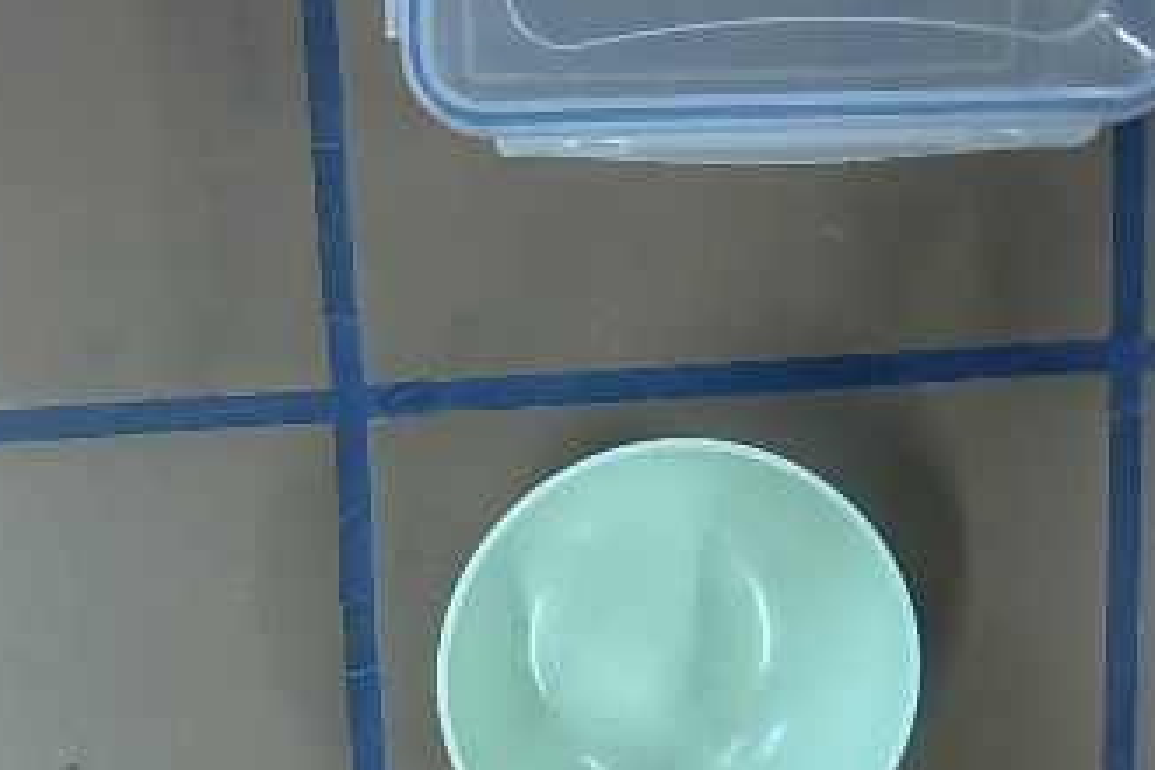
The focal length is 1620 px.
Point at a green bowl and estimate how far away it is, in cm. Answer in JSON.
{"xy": [677, 635], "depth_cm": 50.3}
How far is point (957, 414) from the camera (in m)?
0.498
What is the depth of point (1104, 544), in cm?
50.5
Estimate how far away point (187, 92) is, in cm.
48.2
